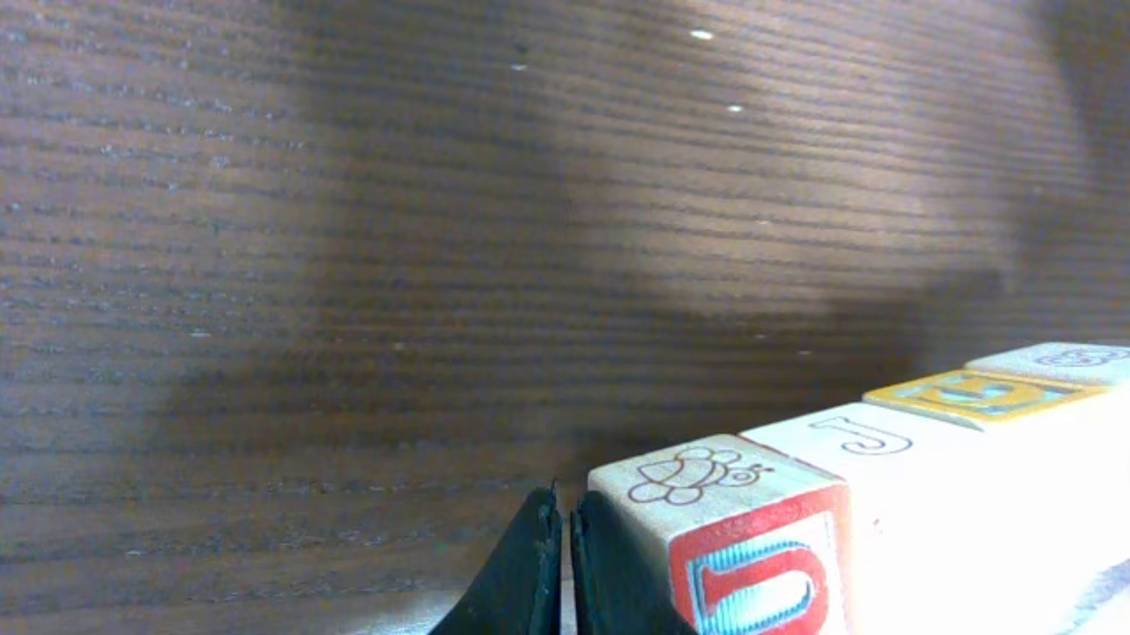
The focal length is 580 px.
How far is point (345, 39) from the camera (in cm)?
10.0
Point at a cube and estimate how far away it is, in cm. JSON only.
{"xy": [735, 512], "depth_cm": 7.6}
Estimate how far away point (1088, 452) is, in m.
0.10
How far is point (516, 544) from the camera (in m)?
0.07
